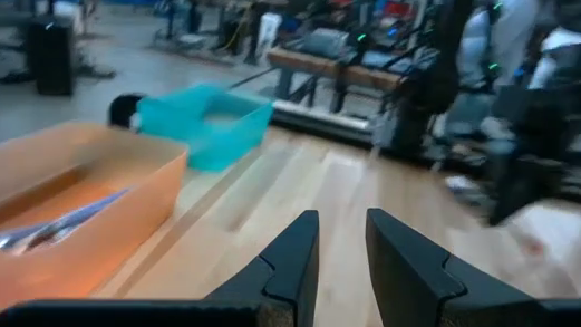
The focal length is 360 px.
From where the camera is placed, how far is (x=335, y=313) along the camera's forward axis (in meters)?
0.284

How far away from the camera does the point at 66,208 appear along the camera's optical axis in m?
0.349

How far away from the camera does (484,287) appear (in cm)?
5.9

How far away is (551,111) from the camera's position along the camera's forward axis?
30.6cm

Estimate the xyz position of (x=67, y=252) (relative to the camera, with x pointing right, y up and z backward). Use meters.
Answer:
(-0.136, -0.055, -0.229)

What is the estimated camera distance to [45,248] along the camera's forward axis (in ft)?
0.688

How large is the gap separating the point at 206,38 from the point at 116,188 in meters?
5.379

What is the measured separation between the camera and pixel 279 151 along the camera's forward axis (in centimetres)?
57.3

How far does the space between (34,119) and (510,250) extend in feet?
9.936

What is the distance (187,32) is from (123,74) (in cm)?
179.5

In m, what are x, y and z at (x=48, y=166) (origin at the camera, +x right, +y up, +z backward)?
(-0.229, -0.003, -0.356)

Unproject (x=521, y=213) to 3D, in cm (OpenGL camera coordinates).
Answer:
(33.9, -7.4, -50.6)

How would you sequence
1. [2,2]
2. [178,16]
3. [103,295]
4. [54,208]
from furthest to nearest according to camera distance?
[178,16] > [2,2] > [54,208] > [103,295]

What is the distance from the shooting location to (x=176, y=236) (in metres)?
0.341

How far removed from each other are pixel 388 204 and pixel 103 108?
3.076m

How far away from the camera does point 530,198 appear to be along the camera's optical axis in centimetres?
34.3

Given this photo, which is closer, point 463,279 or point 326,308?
point 463,279

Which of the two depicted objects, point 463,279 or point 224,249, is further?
point 224,249

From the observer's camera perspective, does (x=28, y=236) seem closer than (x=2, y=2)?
Yes

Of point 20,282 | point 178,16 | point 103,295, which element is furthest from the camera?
point 178,16

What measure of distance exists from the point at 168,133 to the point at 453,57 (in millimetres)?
438

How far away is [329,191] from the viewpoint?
0.475m

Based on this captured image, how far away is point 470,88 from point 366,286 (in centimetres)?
148.9
